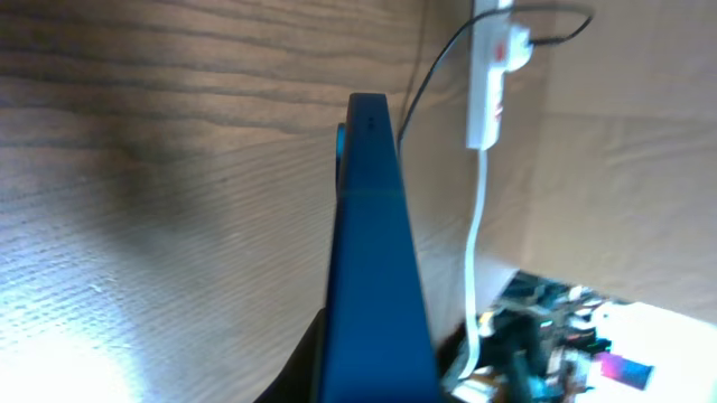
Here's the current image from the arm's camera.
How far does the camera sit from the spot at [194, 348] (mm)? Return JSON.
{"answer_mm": 218}
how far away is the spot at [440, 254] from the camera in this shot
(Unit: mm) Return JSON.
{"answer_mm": 495}
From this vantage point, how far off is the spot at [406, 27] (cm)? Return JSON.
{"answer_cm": 33.0}
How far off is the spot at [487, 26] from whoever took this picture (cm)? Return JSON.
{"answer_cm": 42.8}
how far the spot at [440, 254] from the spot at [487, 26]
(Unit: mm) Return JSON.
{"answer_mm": 291}
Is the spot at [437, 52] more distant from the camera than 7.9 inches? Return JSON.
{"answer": true}
